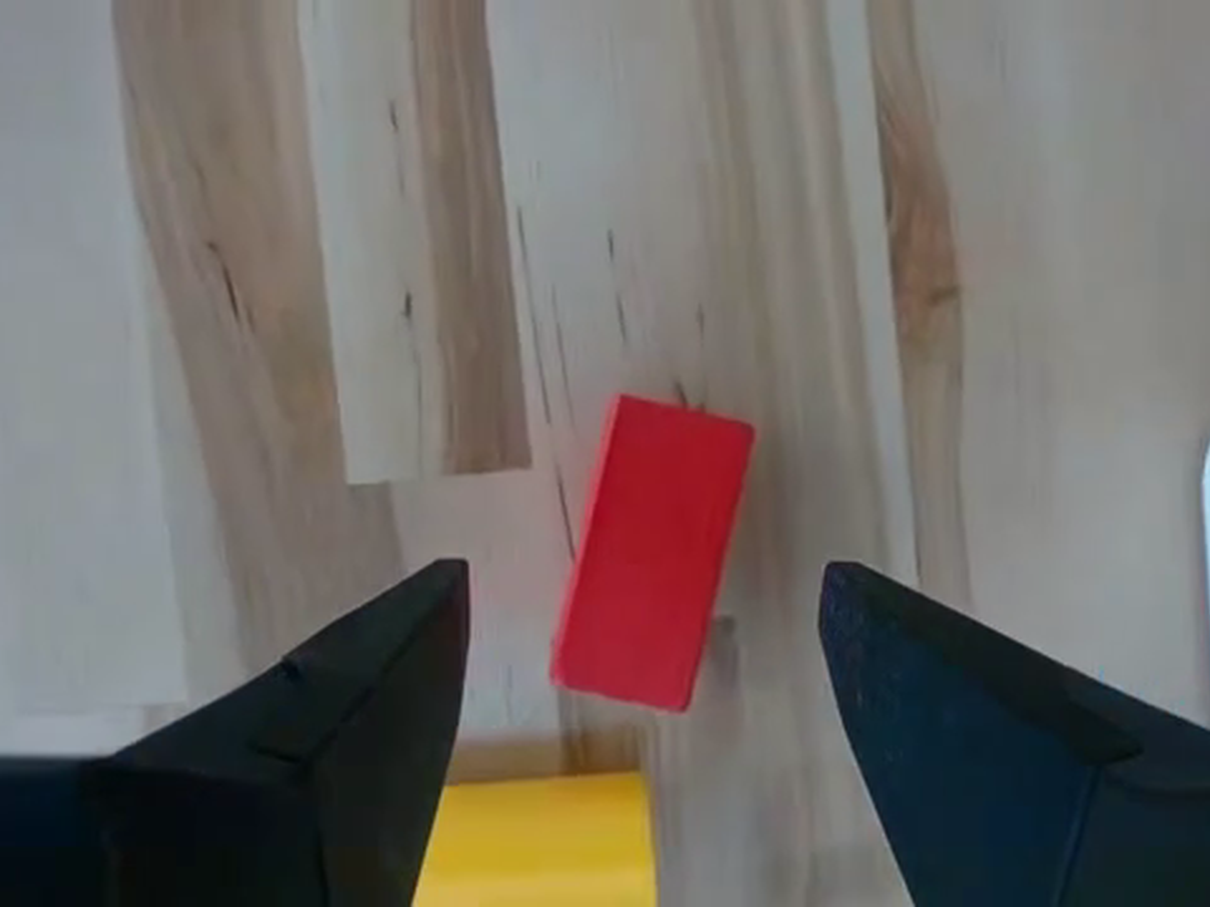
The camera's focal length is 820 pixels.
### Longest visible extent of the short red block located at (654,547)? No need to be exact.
Probably 6cm.

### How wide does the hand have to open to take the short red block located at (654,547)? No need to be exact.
Something like 3cm.

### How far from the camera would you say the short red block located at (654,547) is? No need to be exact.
The short red block located at (654,547) sits about 16cm away.

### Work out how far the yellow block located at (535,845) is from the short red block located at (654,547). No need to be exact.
Somewhere around 7cm.

